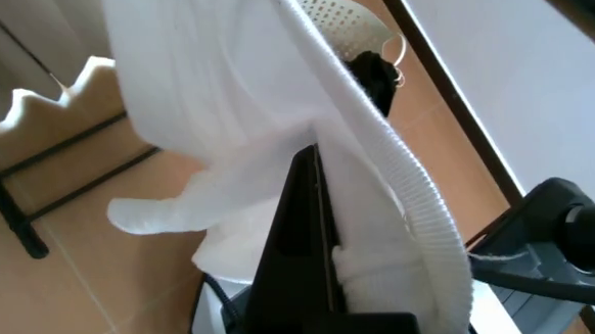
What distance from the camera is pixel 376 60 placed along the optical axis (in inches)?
42.31

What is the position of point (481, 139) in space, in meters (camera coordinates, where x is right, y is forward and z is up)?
(0.853, 1.548, 0.129)

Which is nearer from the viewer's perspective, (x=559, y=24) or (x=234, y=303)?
(x=234, y=303)

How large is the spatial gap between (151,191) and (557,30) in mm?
1493

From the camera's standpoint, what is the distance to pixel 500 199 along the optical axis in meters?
1.612

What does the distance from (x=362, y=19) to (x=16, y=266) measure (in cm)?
141.6

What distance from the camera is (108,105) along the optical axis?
1196mm

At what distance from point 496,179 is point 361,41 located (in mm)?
925

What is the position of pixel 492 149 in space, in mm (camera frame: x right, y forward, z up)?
(892, 1524, 80)

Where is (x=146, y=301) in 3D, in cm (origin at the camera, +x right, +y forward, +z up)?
(-51.3, 113.3, -45.9)

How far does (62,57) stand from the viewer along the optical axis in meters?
1.031

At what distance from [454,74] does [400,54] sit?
554 millimetres

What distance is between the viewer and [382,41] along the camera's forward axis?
120.8 centimetres

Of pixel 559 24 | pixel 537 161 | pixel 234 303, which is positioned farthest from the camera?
pixel 537 161

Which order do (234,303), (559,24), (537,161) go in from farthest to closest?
1. (537,161)
2. (559,24)
3. (234,303)

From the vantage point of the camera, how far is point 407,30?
1.622 m

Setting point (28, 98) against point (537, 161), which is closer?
point (28, 98)

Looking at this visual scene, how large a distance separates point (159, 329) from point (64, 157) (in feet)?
2.177

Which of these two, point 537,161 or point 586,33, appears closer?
point 586,33

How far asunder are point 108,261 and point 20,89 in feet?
2.107

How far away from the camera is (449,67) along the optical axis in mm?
1549

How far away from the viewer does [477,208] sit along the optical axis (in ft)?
5.131

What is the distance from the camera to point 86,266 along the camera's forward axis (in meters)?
1.096
